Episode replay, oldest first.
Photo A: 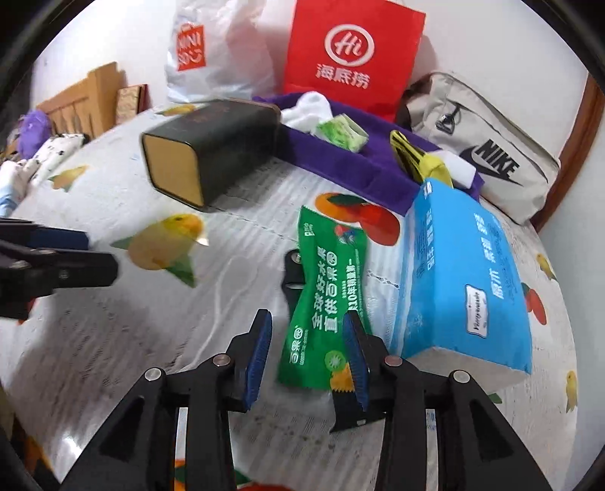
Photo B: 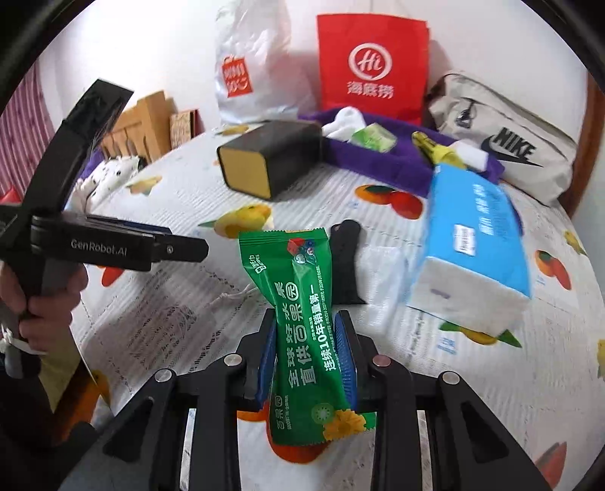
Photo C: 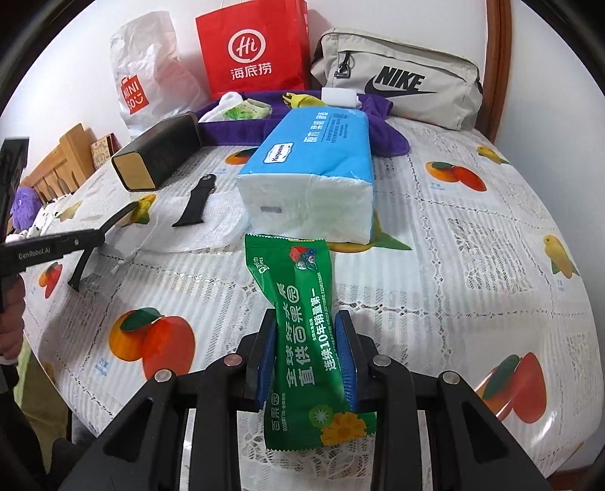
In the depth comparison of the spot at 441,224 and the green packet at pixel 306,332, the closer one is the green packet at pixel 306,332.
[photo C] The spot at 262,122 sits 10in from the camera.
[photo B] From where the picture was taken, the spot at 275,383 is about 4in away.
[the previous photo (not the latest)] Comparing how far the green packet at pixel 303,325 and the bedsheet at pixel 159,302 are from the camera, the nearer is the green packet.
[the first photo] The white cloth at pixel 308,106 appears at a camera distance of 11in.
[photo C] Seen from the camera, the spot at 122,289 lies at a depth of 6in.
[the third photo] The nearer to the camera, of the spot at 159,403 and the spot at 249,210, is the spot at 159,403.
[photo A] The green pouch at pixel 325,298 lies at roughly 5in from the camera.
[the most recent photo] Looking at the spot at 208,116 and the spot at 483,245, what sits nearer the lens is the spot at 483,245.
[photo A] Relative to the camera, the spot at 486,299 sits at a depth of 4in.
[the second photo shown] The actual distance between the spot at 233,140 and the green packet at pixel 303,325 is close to 9in.
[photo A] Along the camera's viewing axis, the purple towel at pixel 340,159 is 8in out.
